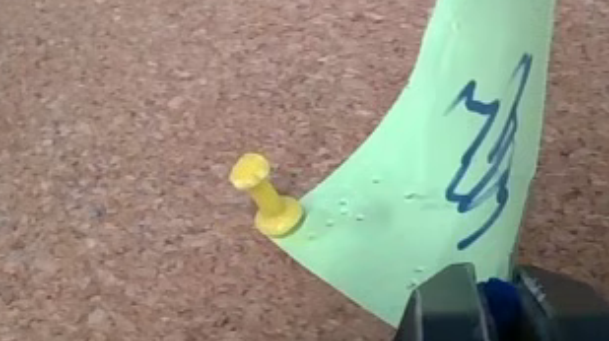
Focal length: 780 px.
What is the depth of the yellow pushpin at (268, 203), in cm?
12.3
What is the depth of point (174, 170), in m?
0.138
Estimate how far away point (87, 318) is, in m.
0.119
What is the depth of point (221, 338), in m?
0.114
